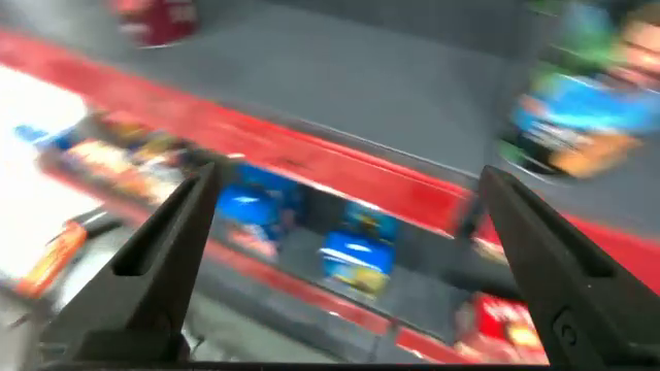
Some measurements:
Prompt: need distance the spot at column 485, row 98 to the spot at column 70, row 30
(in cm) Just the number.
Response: 38

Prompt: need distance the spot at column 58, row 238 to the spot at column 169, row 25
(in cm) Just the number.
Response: 108

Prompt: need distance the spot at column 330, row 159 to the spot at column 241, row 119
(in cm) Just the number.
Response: 8

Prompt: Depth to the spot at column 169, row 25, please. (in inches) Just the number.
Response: 12

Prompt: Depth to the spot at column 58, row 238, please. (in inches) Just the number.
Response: 42

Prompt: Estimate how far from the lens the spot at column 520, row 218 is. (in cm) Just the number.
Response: 10

